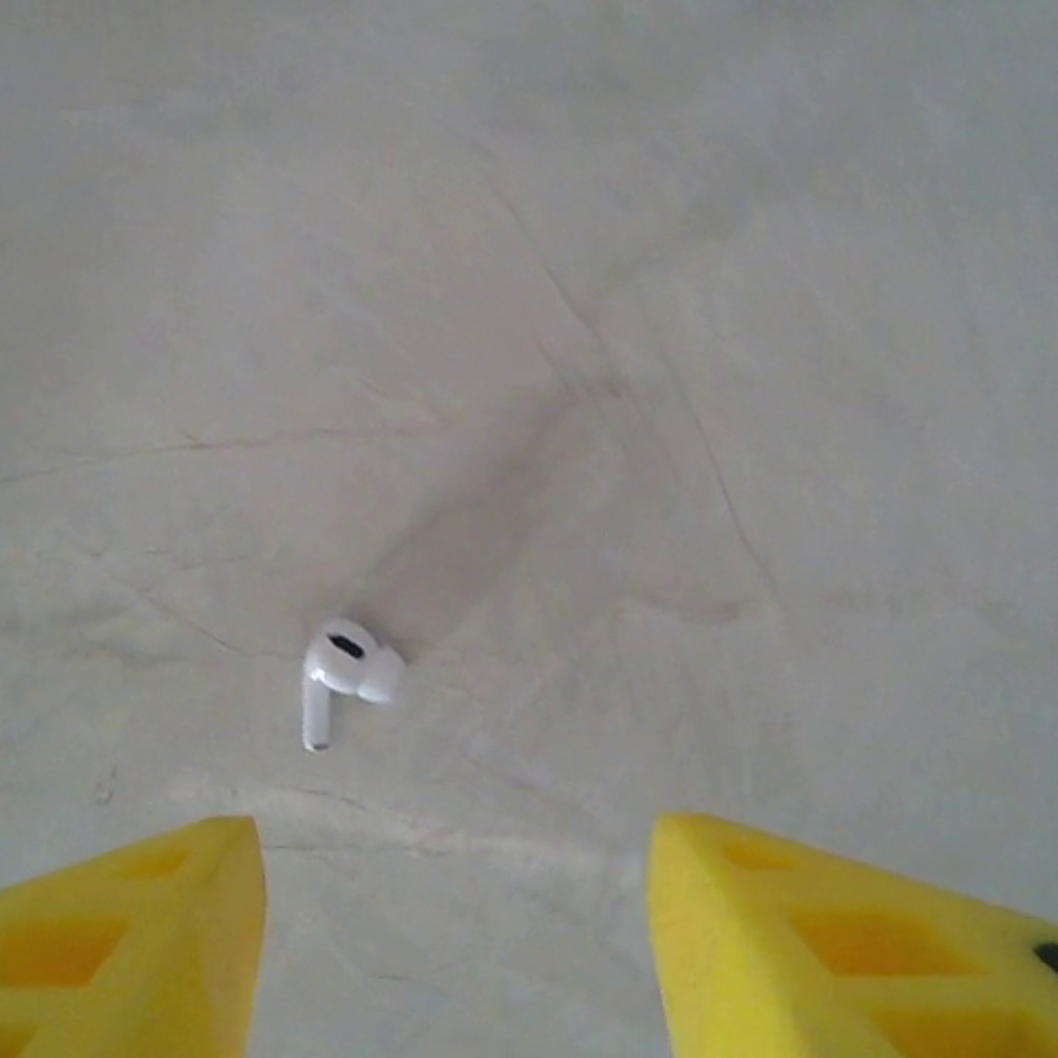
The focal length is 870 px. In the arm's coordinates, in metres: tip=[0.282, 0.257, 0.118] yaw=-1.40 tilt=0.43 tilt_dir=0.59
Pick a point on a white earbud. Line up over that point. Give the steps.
White earbud: pixel (347, 663)
Where the gripper would land: (533, 656)
Gap right in the picture ≈ -0.042 m
Gap up in the picture ≈ -0.002 m
Picture right, in the arm's axes = (cos(yaw), sin(yaw)) = (cos(-1.40), sin(-1.40)) = (0.170, -0.985)
Picture up, in the arm's axes = (-sin(yaw), cos(yaw)) = (0.985, 0.170)
Move = gap right * picture right + gap up * picture up = -0.042 * (0.170, -0.985) + (-0.002) * (0.985, 0.170) = (-0.009, 0.041) m
Goal = tip + move = (0.282, 0.257) + (-0.009, 0.041) = (0.273, 0.298) m
Length of the move = sqrt((-0.009)^2 + 0.041^2) = 0.042 m
Lined up to begin with (within 0.02 m)? 0.042 >= 0.02, so no
